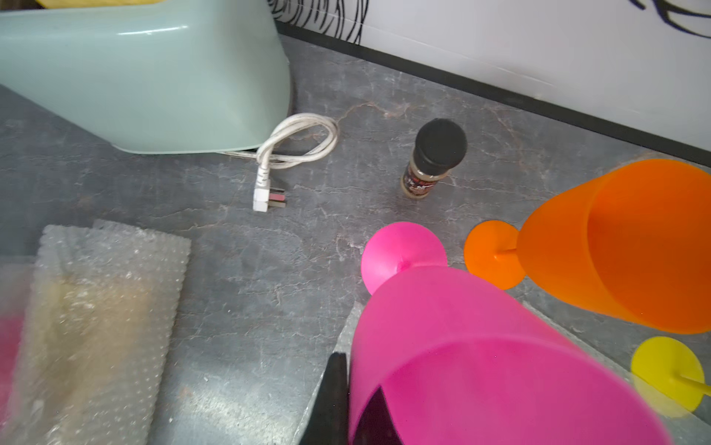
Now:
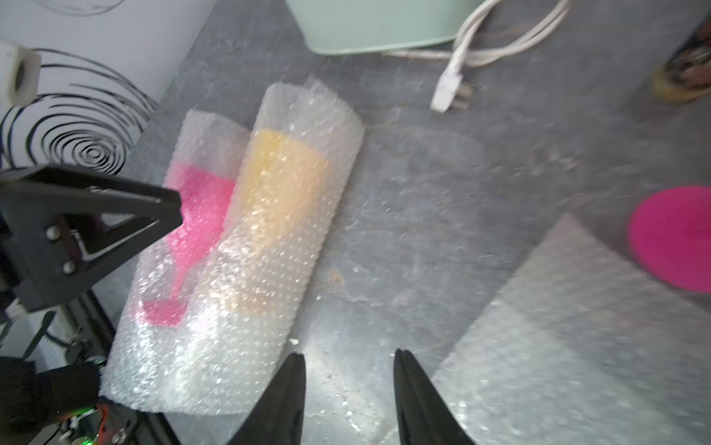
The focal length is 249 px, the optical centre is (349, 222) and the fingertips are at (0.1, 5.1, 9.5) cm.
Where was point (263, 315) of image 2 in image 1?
out of view
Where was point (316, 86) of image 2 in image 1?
[110, 225]
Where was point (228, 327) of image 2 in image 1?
out of view
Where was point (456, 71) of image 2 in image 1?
[265, 184]
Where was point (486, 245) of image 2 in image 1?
[315, 327]
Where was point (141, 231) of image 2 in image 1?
out of view
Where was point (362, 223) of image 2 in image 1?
[206, 330]
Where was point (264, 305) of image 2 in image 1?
out of view
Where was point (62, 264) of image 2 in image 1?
out of view
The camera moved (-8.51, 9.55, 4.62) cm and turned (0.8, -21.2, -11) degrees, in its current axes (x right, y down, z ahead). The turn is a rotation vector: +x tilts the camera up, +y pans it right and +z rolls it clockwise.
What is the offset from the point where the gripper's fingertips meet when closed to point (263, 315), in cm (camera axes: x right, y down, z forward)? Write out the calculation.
In image 1: out of view, so can't triangulate
Depth by eye ~ 24.7 cm
Right of the camera ~ -8.5 cm
Down from the camera ~ 8.7 cm
From the fingertips = (right, down, depth) - fingertips = (-8.5, 8.7, 24.7) - (0.1, 5.1, 9.5) = (-8.6, 3.6, 15.2) cm
Between the fingers? no
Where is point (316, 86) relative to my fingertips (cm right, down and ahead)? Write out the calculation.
In image 1: (110, 225)
Lens distortion: small, but non-square pixels can throw off triangulation
Depth by eye ~ 23.9 cm
Right of the camera ~ -3.2 cm
Down from the camera ~ -12.1 cm
From the fingertips = (right, down, depth) - fingertips = (-3.2, -12.1, 23.9) - (0.1, 5.1, 9.5) = (-3.3, -17.2, 14.4) cm
Between the fingers? no
